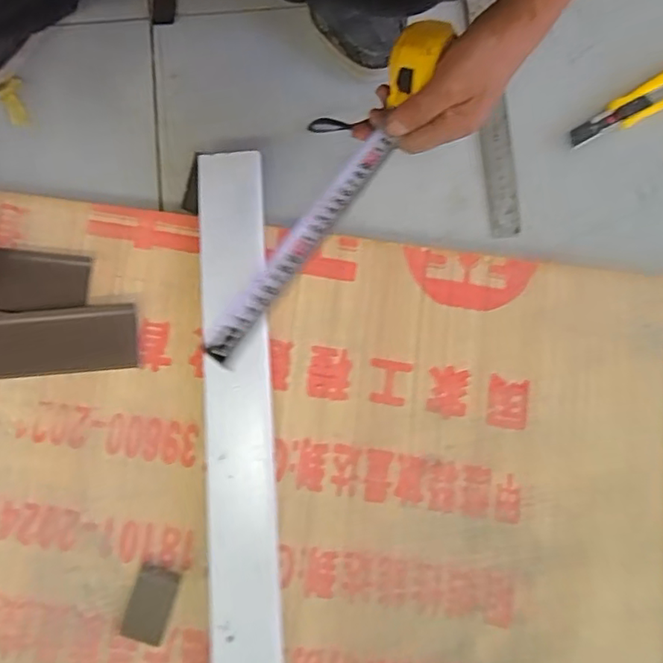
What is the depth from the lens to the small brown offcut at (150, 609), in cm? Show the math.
Opposite edges: (164, 564), (138, 642)
Physical span across the view ≈ 7.1 cm
Span in pixels = sqrt((164 - 138)^2 + (642 - 564)^2) = 82 px
Focal length ≈ 580 px
Distance = focal length * physical span / span in pixels = 580 * 7.1 / 82 = 50.2 cm
